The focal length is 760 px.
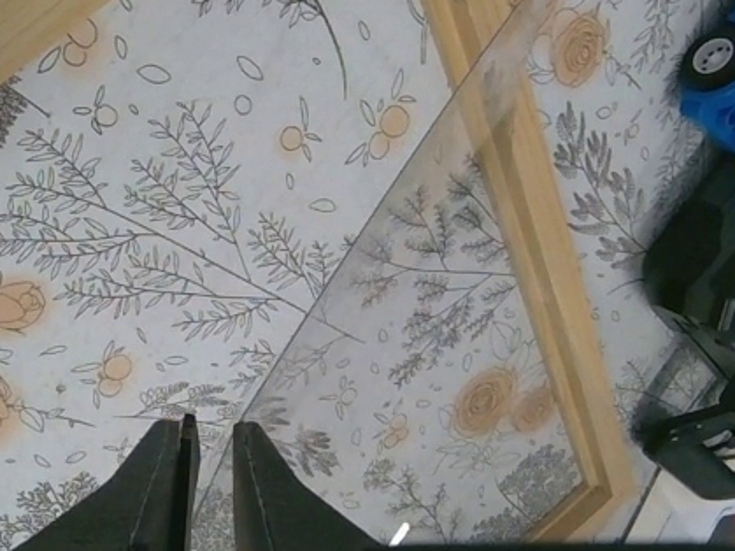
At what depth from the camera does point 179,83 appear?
0.738ft

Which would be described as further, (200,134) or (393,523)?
(393,523)

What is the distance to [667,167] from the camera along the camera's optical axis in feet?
1.257

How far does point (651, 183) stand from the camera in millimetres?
381

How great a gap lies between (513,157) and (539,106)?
0.023 metres

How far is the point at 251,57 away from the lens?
0.775ft

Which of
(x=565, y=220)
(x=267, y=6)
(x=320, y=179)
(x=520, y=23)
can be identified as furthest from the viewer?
(x=565, y=220)

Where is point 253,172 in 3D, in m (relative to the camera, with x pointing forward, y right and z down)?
(0.252, -0.039, -0.034)

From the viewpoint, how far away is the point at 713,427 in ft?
1.448

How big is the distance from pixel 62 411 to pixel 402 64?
0.167 meters

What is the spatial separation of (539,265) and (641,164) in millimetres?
67

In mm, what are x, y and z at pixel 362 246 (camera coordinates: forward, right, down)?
(293, -3, -11)

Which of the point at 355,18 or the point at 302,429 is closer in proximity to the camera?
the point at 355,18

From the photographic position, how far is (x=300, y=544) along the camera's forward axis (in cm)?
8.0

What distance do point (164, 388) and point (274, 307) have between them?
5.0 cm

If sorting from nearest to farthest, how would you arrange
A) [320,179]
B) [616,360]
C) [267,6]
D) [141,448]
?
[141,448], [267,6], [320,179], [616,360]

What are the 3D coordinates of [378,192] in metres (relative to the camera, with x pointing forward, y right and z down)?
(0.286, 0.002, -0.030)

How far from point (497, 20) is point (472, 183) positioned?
6.1 cm

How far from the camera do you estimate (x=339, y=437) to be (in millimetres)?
327

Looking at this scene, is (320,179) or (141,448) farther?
(320,179)

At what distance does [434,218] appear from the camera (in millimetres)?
310

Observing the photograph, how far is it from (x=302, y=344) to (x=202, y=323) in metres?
0.047

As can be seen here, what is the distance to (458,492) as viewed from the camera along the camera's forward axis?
0.396 meters
